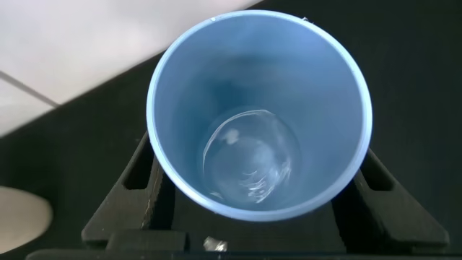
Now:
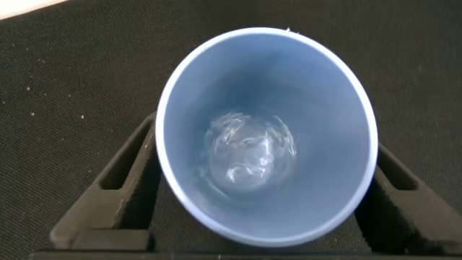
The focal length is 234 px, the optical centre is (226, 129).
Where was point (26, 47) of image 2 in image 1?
[101, 107]
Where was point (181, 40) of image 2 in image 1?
hidden
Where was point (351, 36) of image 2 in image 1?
hidden
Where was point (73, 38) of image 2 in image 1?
[125, 98]
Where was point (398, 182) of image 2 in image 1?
on the gripper
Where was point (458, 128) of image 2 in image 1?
hidden
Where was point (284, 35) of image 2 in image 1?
moved
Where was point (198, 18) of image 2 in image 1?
hidden
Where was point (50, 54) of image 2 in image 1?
[115, 109]
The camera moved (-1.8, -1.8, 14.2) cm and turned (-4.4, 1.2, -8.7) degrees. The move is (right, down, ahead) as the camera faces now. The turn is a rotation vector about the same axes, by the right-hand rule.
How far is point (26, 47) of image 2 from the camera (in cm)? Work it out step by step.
Same point in image 1: (101, 107)
Lens distortion: small
With the camera's turn undone = (101, 107) rotated by (4.4, -1.2, 8.7) degrees = (99, 69)
Disparity in x = 99 - 26 = 73 px
Pixels from centre = 99 - 226 = -127 px
Depth = (focal length × move right - pixels from centre × move ahead) / disparity = (234 × (-1.8) - (-127) × 14.2) / 73 = (-421.2 - (-1803.4)) / 73 = 1382.2 / 73 = 18.9 cm
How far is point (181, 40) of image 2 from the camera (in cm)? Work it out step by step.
Same point in image 1: hidden, so can't triangulate
Depth by eye ≈ 19.6 cm
